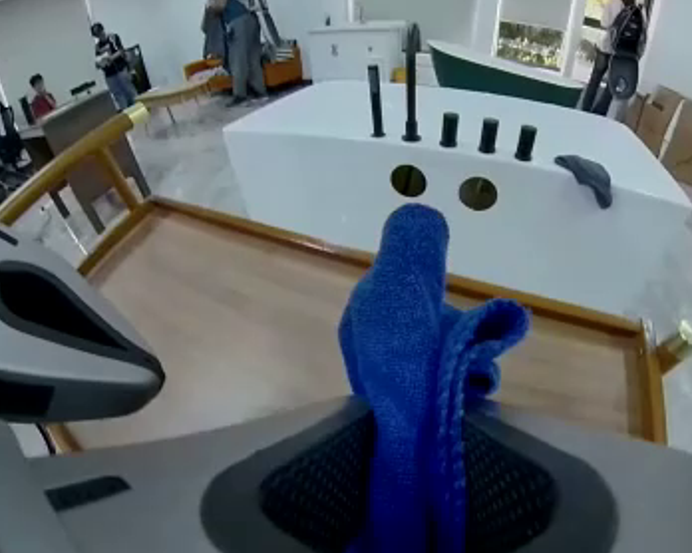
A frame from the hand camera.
true distance the blue cloth at pixel (406, 384) to the spot at (452, 345) ... 0.020 m
true distance the spot at (601, 36) to the spot at (577, 84) ... 1.075 m
true distance the spot at (331, 60) to the spot at (577, 434) ... 3.749 m
true distance the spot at (677, 76) to the spot at (388, 420) ... 3.963 m
farther of the spot at (601, 36) and the blue cloth at pixel (406, 384) ... The spot at (601, 36)
farther item, the spot at (452, 345) vs the spot at (577, 84) ... The spot at (577, 84)
the spot at (677, 76) depth ... 1.447 m
camera depth of the spot at (388, 420) ... 0.094 m
